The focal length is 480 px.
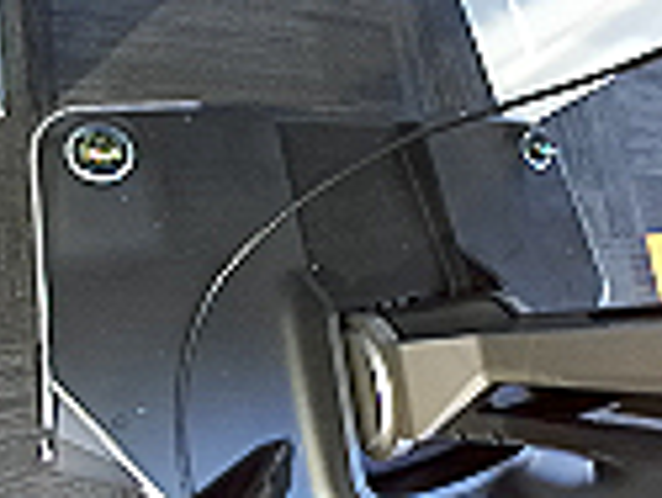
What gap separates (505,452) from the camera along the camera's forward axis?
1.560 ft

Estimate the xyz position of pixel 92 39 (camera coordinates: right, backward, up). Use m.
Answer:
(-0.352, -0.722, 0.310)

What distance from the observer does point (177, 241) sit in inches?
17.10

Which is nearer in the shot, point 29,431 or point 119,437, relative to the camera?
point 119,437

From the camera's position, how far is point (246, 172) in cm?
48.4

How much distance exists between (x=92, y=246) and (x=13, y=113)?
0.387 meters

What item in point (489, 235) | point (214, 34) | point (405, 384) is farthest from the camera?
point (214, 34)

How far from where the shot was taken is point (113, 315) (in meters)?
0.395

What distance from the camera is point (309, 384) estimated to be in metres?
0.423

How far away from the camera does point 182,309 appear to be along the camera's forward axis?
416 millimetres

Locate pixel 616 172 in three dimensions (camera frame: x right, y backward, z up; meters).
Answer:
(0.702, -1.141, 0.189)

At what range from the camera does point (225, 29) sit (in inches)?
32.07

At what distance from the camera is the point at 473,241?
0.567 meters

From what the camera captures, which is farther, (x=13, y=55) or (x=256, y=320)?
(x=13, y=55)

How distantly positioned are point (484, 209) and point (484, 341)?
33.0 centimetres

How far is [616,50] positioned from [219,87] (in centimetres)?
60.7

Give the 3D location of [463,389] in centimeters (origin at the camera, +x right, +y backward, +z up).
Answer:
(8.9, -31.3, -9.4)

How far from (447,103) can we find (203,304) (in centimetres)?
76.0

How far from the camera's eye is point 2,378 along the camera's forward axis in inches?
23.72

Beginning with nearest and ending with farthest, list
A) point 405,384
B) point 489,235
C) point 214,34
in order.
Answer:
point 405,384 → point 489,235 → point 214,34

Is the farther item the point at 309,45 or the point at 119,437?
the point at 309,45

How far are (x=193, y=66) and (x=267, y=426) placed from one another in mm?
603

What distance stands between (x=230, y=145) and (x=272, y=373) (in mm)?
231
